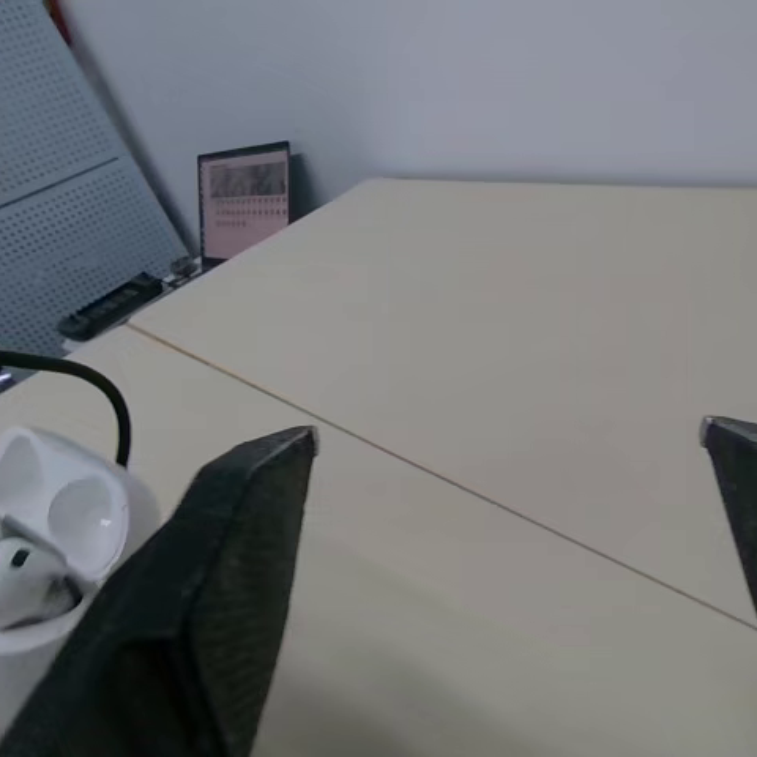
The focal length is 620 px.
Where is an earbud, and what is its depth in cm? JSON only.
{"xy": [22, 584], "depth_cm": 10.6}
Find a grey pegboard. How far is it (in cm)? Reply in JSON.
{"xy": [54, 251], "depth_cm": 123.1}
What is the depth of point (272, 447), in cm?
9.0
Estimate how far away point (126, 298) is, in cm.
109.8
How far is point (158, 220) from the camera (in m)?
1.345
